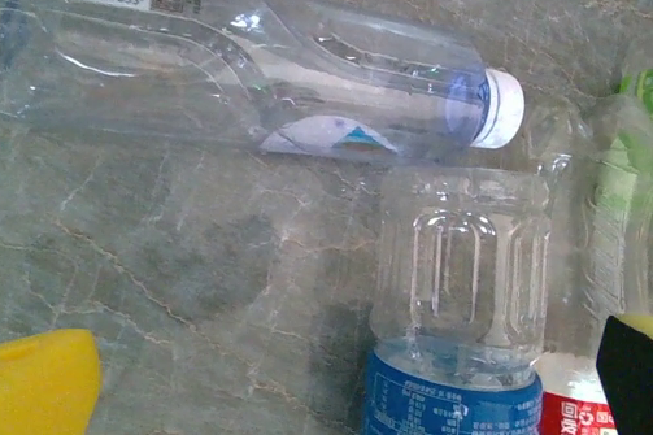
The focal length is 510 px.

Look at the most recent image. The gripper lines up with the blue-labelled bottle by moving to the right.
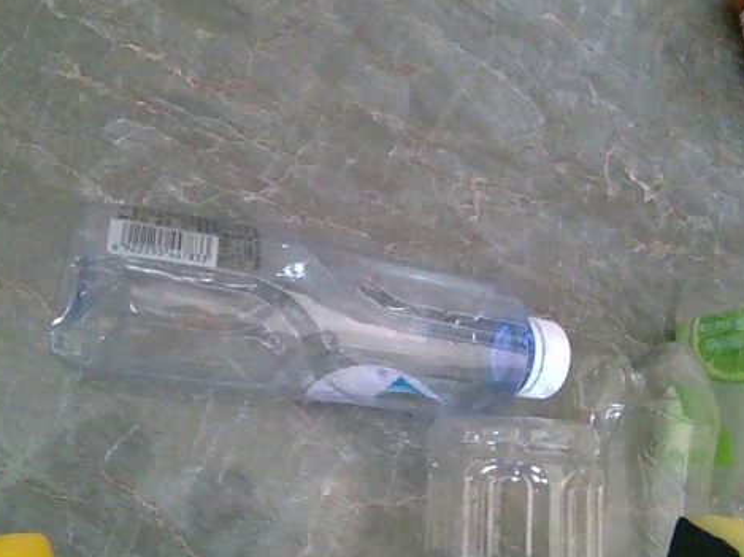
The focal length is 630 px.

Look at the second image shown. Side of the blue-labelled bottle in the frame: left.
